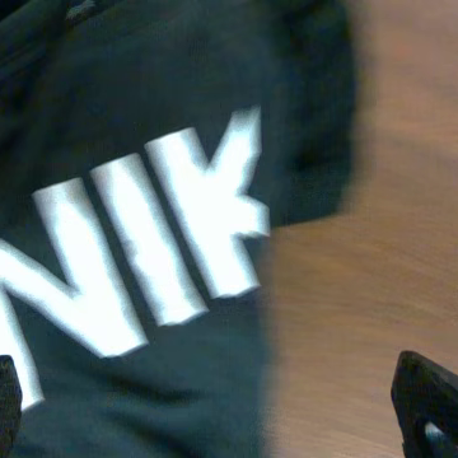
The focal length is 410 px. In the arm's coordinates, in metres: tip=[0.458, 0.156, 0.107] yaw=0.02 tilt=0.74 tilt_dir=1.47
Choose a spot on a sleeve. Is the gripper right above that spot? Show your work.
Sleeve: pixel (314, 19)
Where the gripper would land: (182, 361)
Offset right in the picture: about 0.075 m
Offset up in the picture: about 0.200 m
Picture right, in the arm's axes = (cos(yaw), sin(yaw)) = (cos(0.02), sin(0.02)) = (1.000, 0.020)
Picture up, in the arm's axes = (-sin(yaw), cos(yaw)) = (-0.020, 1.000)
Move = offset right * picture right + offset up * picture up = 0.075 * (1.000, 0.020) + 0.200 * (-0.020, 1.000) = (0.071, 0.202) m
New position = tip + move = (0.458, 0.156) + (0.071, 0.202) = (0.529, 0.358) m
Length of the move = sqrt(0.071^2 + 0.202^2) = 0.214 m
Lined up (within 0.02 m)? 0.214 >= 0.02, so no
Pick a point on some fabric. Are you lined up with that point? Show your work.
Fabric: pixel (43, 215)
Where the gripper would land: (182, 361)
Offset right in the picture: about -0.068 m
Offset up in the picture: about 0.066 m
Picture right, in the arm's axes = (cos(yaw), sin(yaw)) = (cos(0.02), sin(0.02)) = (1.000, 0.020)
Picture up, in the arm's axes = (-sin(yaw), cos(yaw)) = (-0.020, 1.000)
Move = offset right * picture right + offset up * picture up = -0.068 * (1.000, 0.020) + 0.066 * (-0.020, 1.000) = (-0.069, 0.065) m
New position = tip + move = (0.458, 0.156) + (-0.069, 0.065) = (0.389, 0.221) m
Length of the move = sqrt((-0.069)^2 + 0.065^2) = 0.095 m
Lined up (within 0.02 m)? 0.095 >= 0.02, so no
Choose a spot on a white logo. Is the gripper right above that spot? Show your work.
White logo: pixel (222, 215)
Where the gripper would land: (182, 361)
Offset right in the picture: about 0.017 m
Offset up in the picture: about 0.071 m
Picture right, in the arm's axes = (cos(yaw), sin(yaw)) = (cos(0.02), sin(0.02)) = (1.000, 0.020)
Picture up, in the arm's axes = (-sin(yaw), cos(yaw)) = (-0.020, 1.000)
Move = offset right * picture right + offset up * picture up = 0.017 * (1.000, 0.020) + 0.071 * (-0.020, 1.000) = (0.016, 0.071) m
New position = tip + move = (0.458, 0.156) + (0.016, 0.071) = (0.474, 0.227) m
Length of the move = sqrt(0.016^2 + 0.071^2) = 0.073 m
Lined up (within 0.02 m)? 0.073 >= 0.02, so no
